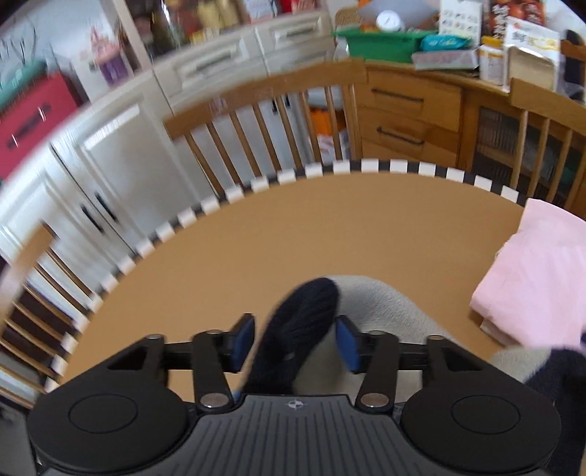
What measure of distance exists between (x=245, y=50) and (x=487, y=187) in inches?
38.19

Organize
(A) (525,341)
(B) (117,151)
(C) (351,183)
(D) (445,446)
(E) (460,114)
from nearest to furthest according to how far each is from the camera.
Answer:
(D) (445,446) → (A) (525,341) → (C) (351,183) → (E) (460,114) → (B) (117,151)

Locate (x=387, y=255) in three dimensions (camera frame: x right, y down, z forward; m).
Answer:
(0.093, 0.000, 0.271)

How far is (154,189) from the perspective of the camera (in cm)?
91.1

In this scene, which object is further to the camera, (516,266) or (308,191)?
(308,191)

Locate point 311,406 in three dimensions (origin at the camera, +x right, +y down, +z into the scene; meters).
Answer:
(0.004, 0.037, 0.060)

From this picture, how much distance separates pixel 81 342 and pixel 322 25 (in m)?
1.392

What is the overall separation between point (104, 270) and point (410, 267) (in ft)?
3.567

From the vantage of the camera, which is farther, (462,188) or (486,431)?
(462,188)

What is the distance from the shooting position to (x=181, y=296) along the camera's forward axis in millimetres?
305

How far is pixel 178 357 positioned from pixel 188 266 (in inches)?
10.51

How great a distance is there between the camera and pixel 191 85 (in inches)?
31.25

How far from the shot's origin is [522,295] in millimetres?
162

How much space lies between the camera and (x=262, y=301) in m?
0.274

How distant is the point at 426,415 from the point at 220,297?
0.262 m

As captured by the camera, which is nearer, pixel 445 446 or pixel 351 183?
pixel 445 446

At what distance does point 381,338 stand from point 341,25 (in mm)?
1321

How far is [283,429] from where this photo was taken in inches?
2.06

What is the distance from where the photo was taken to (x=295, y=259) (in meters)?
0.297

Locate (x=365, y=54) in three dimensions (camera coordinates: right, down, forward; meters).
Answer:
(0.202, -0.580, 0.628)

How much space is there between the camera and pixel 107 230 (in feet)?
2.813

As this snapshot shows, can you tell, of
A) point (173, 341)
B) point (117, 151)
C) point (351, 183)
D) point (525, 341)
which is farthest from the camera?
point (117, 151)

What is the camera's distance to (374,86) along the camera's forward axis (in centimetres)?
68.1
